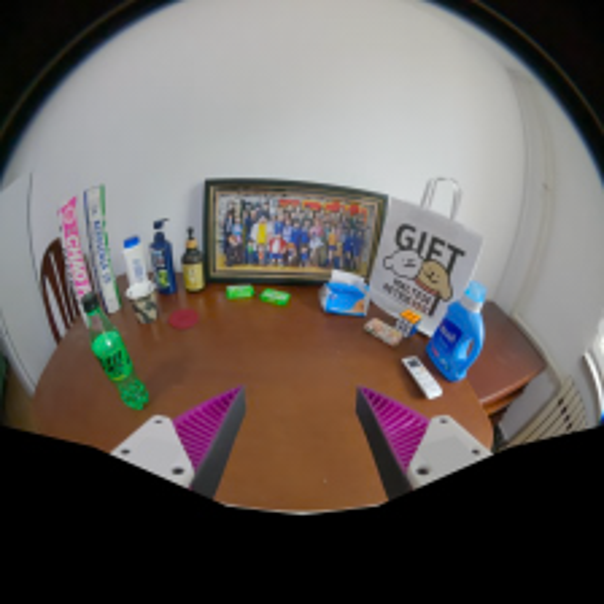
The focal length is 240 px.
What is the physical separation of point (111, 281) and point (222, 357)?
1.439 feet

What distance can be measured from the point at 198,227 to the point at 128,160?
0.43 meters

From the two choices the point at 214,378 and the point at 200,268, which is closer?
the point at 214,378

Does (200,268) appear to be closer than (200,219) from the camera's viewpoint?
Yes

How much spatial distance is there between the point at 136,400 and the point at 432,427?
18.62 inches

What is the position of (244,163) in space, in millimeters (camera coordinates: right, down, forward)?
(-194, -459, 672)

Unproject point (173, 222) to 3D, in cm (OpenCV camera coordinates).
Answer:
(-46.9, -28.7, 73.5)

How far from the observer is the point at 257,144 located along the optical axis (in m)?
0.64

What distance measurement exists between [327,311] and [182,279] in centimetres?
54.0

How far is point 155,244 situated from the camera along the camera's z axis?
23.75 inches

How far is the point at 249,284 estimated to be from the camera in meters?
0.80

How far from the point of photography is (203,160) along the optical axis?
2.100 ft

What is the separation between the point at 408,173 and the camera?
74.3 cm

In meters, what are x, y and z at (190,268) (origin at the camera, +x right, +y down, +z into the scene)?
(-0.347, -0.102, 0.667)

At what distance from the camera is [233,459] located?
0.31 meters

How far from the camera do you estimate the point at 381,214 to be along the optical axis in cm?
76.2

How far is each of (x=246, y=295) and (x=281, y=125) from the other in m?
0.58

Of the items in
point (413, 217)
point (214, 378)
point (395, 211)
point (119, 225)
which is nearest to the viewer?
point (214, 378)

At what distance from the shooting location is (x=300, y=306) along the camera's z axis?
2.386 ft

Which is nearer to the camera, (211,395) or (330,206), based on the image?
(211,395)

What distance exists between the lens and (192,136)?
0.58m

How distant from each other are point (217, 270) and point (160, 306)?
232 mm

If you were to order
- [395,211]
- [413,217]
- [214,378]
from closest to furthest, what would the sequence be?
[214,378] < [413,217] < [395,211]
